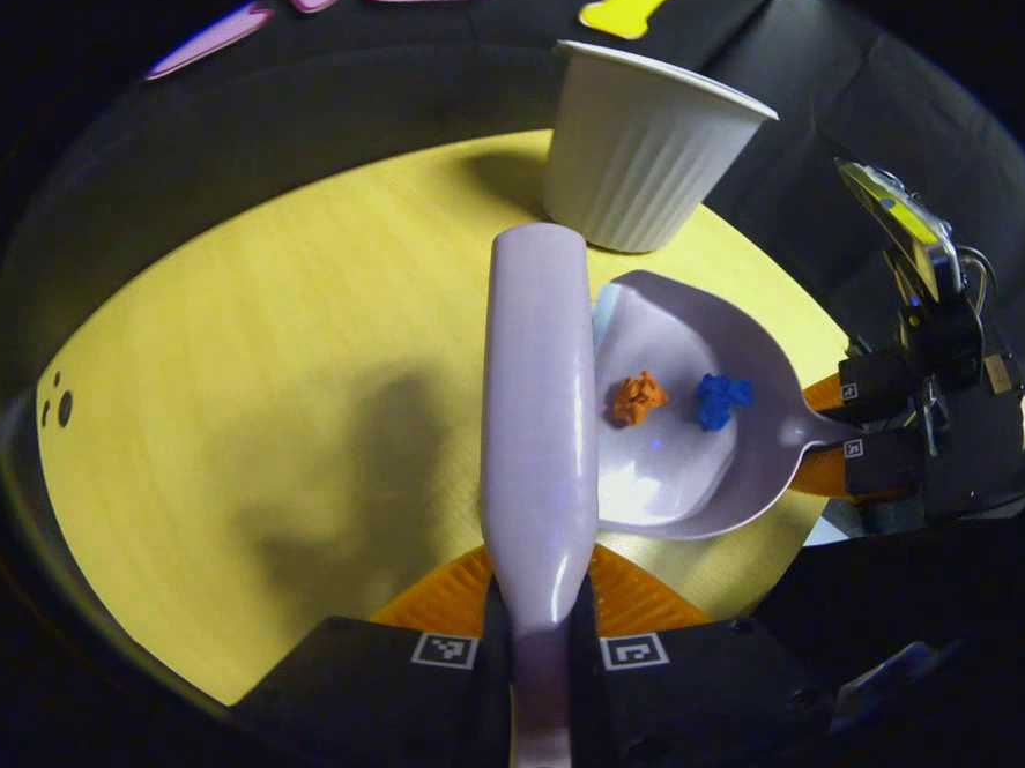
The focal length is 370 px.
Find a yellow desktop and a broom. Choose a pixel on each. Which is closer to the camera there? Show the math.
Yellow desktop: at (259, 358), depth ≈ 21.5 cm
Broom: at (540, 418), depth ≈ 11.1 cm
Comparison: 11.1 < 21.5
Closer: broom
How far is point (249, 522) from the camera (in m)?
0.17
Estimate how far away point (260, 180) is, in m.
0.27
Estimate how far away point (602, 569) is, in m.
0.11
